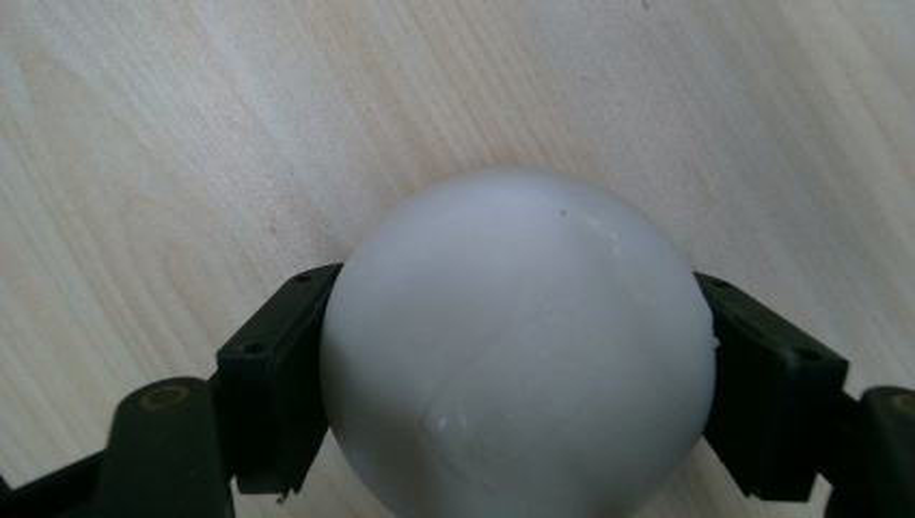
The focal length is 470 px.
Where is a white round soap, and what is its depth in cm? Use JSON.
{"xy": [519, 339], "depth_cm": 6.7}
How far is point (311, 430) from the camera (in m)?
0.08
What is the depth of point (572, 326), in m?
0.07
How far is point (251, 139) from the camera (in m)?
0.10
